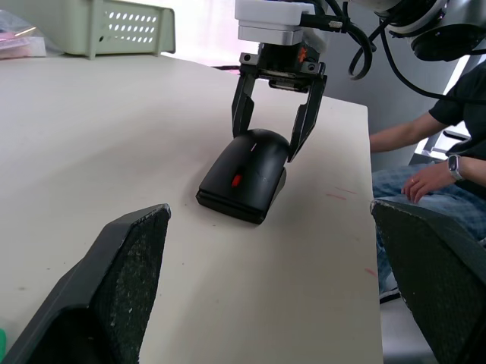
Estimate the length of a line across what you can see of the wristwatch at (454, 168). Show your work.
Physical size ~ 7.4 cm
Opposite edges: (452, 154), (457, 181)
Apparent size = sqrt((457 - 452)**2 + (181 - 154)**2) = 27 px
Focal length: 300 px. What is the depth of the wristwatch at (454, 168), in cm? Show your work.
Distance from the camera = focal length * physical size / apparent size = 300 * 7.4 / 27 = 82.2 cm
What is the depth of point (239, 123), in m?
0.30
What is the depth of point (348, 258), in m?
0.21
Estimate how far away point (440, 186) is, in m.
0.85
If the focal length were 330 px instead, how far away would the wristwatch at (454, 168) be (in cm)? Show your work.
Distance from the camera = focal length * physical size / apparent size = 330 * 7.4 / 27 = 90.4 cm
